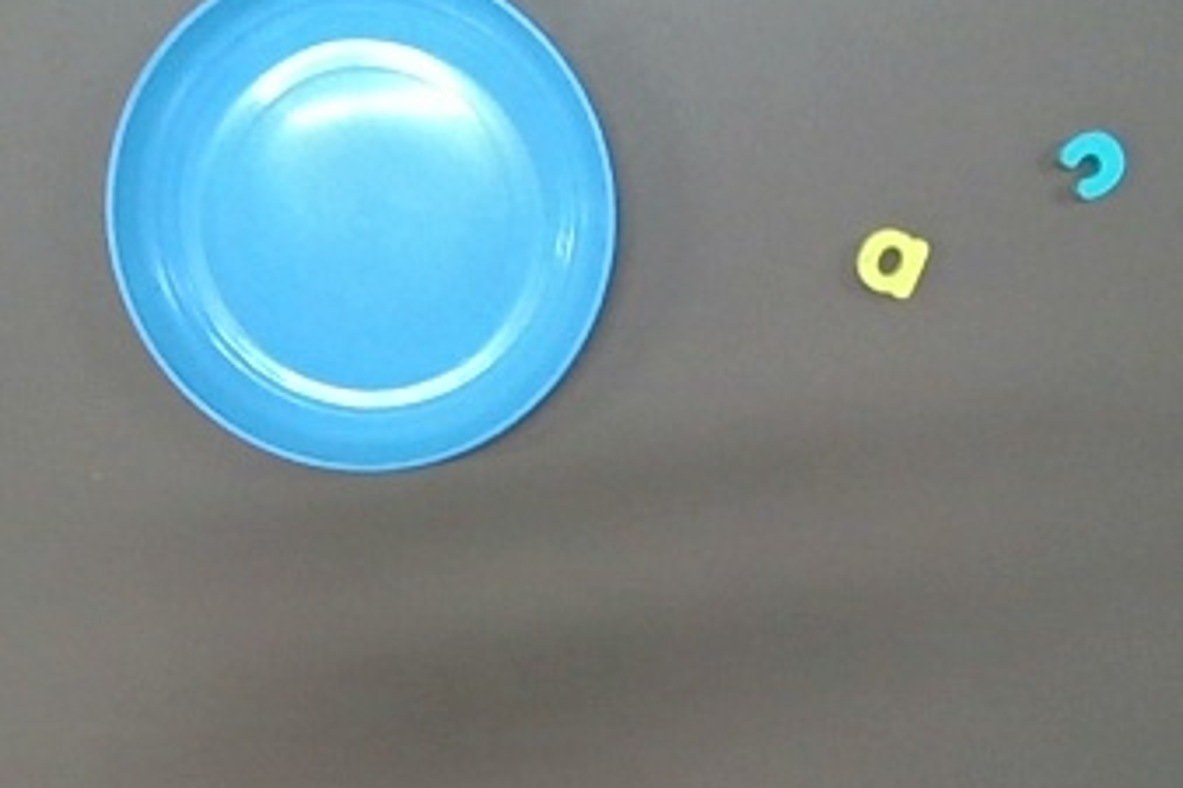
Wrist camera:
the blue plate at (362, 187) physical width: 197 mm
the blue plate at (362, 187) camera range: 536 mm
